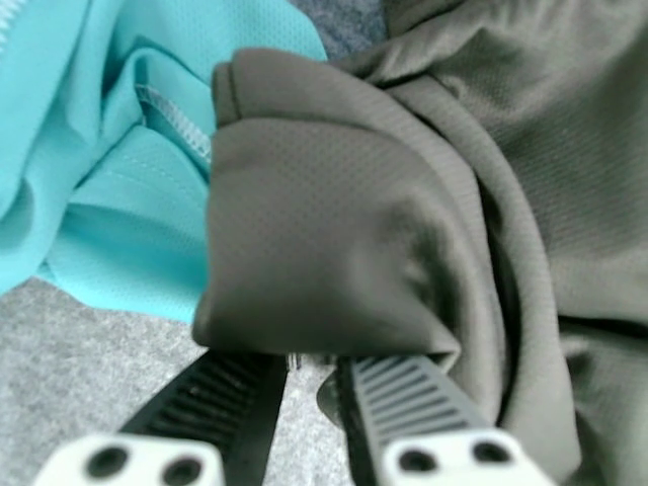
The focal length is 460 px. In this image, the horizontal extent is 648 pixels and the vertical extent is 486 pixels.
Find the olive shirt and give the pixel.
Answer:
(334,224)

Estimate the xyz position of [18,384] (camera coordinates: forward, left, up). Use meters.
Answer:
(0.141, 0.091, -0.045)

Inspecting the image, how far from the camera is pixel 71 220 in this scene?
0.376 feet

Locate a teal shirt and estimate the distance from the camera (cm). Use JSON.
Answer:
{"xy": [111, 151], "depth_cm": 11.6}

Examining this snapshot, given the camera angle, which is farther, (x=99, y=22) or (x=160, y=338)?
(x=160, y=338)

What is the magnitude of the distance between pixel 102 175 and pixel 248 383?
0.207 feet

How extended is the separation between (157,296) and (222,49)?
0.064 metres

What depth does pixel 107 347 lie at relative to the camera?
0.460 ft

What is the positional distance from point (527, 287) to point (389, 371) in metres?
0.057

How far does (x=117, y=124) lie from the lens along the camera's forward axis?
114 mm

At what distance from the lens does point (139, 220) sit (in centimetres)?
11.8

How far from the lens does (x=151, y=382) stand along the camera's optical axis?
0.466ft

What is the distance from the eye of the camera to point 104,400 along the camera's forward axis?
5.61 inches

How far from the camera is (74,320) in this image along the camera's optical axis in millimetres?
139

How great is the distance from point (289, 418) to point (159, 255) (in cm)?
6.7

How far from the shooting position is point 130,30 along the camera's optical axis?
0.109 m

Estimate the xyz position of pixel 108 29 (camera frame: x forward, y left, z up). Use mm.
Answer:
(101, 45, 46)

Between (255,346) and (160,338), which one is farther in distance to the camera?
(160,338)
